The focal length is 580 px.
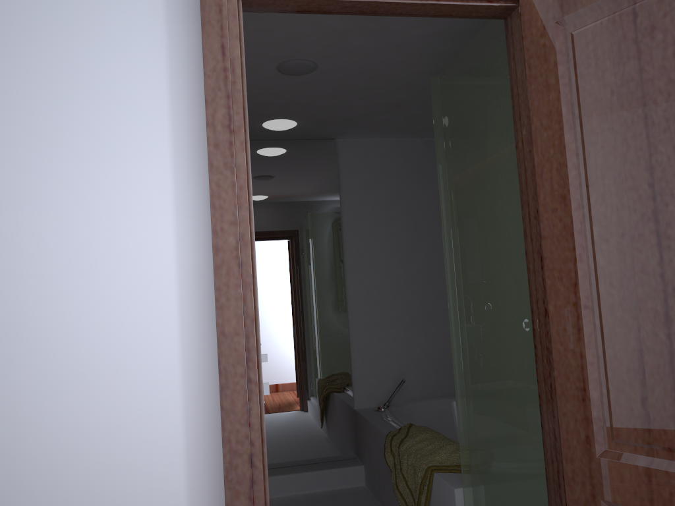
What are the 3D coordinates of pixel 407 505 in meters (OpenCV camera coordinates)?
(0.33, 1.17, 2.71)

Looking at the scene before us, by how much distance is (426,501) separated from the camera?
2506mm

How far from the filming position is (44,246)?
122 centimetres

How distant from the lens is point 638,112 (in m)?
1.19

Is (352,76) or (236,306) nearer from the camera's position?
(236,306)

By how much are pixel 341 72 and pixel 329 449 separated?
2413 mm

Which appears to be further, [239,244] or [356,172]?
[356,172]

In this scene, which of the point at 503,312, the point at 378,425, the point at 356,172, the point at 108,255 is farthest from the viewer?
the point at 356,172

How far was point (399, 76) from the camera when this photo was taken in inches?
118

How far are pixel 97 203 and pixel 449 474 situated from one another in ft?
6.01

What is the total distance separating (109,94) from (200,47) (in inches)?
8.9

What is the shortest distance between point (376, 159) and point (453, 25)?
1727mm

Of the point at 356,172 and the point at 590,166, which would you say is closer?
the point at 590,166

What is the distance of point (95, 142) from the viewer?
126 cm

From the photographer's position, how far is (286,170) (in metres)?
4.00

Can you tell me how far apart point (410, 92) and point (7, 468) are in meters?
2.70

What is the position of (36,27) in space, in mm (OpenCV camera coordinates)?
(-645, -484, 1254)

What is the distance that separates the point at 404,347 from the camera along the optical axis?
4.07 meters

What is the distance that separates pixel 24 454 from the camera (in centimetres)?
118

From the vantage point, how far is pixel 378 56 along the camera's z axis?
2.74 m

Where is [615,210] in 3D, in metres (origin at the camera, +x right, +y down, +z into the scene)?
(0.59, -0.09, 1.23)

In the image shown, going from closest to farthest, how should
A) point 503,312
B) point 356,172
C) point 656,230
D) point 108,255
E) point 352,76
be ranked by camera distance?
point 656,230 < point 108,255 < point 503,312 < point 352,76 < point 356,172

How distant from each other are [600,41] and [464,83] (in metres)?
0.87
